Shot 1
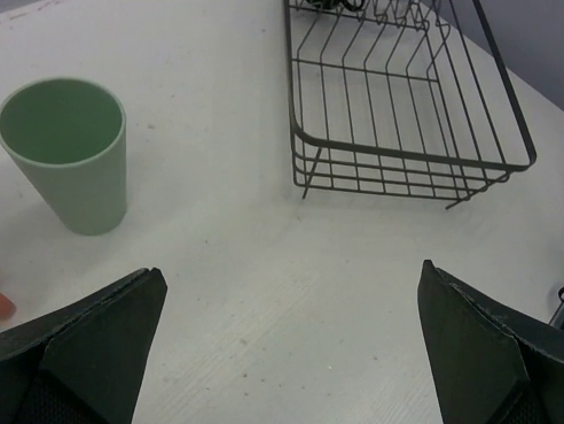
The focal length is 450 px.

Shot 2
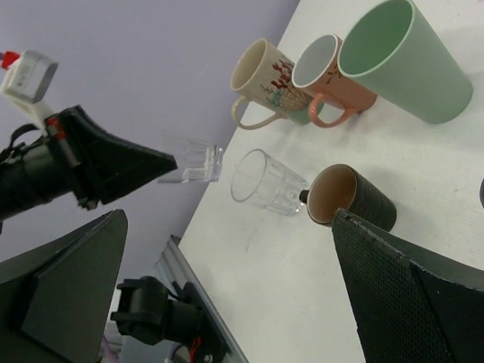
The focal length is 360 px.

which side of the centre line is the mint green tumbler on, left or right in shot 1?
left
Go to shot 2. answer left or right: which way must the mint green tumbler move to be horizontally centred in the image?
left
